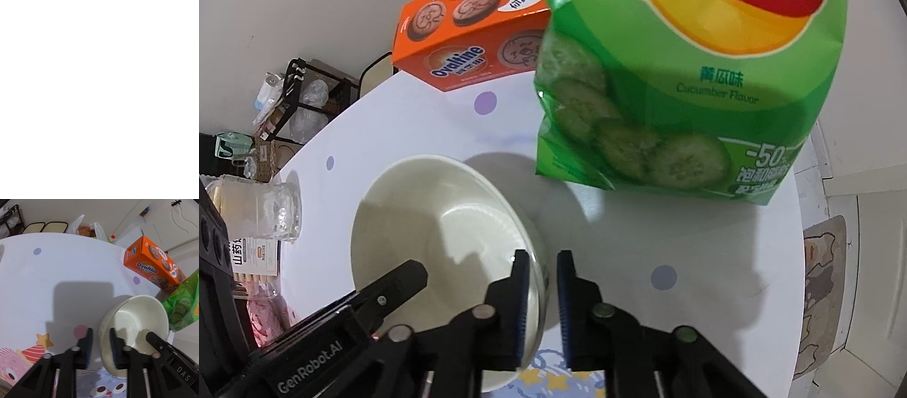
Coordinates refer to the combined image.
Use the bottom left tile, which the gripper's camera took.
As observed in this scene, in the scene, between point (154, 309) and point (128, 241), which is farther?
point (128, 241)

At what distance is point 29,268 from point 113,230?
32.09 inches

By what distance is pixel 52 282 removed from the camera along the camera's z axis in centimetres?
12.8

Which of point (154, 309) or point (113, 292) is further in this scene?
point (113, 292)

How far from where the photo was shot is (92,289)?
145 mm

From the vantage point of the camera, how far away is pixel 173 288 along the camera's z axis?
15.9cm

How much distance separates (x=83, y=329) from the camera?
0.446ft

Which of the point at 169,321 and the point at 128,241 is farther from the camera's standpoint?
the point at 128,241

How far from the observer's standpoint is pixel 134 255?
5.27 inches

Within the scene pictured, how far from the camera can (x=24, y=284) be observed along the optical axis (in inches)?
4.48

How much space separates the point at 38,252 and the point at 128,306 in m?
0.18

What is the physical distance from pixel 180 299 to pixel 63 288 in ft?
0.62

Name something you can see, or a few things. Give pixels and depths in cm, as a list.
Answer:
- round white ceramic bowl (135,321): 15.9 cm

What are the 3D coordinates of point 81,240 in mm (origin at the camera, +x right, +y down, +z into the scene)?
(-34, -107, 147)

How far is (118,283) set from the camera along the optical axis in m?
0.16

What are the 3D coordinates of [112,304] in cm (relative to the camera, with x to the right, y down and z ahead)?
(2.2, 1.0, 15.3)

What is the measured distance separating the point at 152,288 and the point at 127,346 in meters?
0.15

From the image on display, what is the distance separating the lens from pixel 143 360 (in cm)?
6.0
